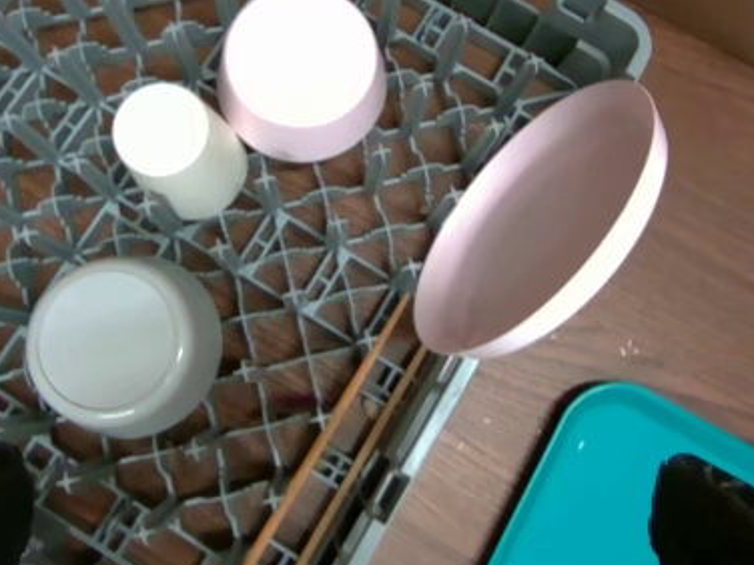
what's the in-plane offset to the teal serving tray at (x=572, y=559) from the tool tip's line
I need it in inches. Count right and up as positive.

[+6.3, -12.7]

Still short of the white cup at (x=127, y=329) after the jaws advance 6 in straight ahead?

yep

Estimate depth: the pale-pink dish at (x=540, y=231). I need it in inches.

15.4

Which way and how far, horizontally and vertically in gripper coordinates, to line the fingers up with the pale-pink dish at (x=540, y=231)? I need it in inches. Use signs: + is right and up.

[+4.6, -3.5]

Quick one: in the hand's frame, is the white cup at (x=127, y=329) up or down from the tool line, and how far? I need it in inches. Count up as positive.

-5.3

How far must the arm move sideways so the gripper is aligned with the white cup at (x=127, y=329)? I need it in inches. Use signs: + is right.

-5.0

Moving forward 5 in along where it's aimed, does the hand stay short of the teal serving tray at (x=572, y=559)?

yep

